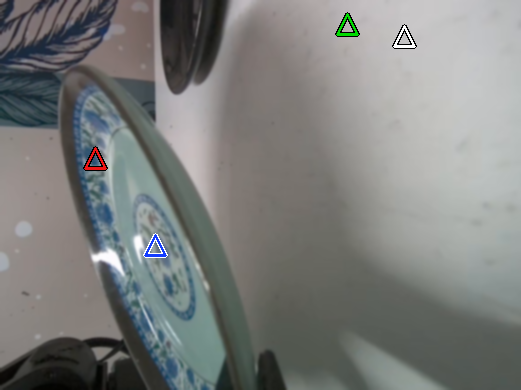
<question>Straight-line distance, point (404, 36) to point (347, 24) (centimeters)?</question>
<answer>2.1 cm</answer>
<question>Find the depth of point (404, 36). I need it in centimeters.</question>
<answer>6.9 cm</answer>
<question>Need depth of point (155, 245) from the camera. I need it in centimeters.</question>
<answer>13.3 cm</answer>
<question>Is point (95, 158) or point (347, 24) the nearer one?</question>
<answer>Point (347, 24)</answer>
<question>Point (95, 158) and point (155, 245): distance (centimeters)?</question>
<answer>5.4 cm</answer>
